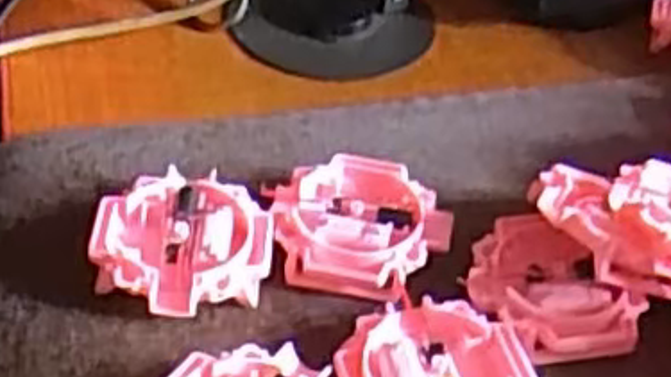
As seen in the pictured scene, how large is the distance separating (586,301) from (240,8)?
0.615 feet

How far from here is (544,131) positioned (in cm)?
42.4

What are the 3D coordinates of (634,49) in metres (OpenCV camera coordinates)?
(0.121, -0.056, 0.467)

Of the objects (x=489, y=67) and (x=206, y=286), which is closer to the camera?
(x=206, y=286)

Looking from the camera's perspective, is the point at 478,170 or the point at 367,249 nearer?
the point at 367,249

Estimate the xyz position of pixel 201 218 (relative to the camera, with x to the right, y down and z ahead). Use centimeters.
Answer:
(-4.0, 0.9, 34.7)

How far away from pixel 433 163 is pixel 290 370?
115 millimetres

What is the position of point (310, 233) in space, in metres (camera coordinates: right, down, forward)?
(-0.008, 0.014, 0.348)

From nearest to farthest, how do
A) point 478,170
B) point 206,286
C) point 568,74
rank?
point 206,286 → point 478,170 → point 568,74

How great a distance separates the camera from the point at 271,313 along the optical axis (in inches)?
13.54

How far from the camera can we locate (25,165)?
1.257 feet

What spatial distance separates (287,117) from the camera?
1.353 ft

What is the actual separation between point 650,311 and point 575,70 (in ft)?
0.46

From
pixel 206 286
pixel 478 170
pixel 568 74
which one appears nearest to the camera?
pixel 206 286

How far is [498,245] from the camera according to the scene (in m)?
0.35

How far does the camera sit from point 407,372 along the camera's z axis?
31.2 centimetres

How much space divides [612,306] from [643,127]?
114 millimetres

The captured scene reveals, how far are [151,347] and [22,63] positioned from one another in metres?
0.15

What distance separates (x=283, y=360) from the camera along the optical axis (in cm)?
31.4

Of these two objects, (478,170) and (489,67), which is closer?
(478,170)

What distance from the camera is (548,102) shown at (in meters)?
0.43

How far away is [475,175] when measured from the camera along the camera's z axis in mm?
401

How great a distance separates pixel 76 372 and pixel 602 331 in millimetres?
151
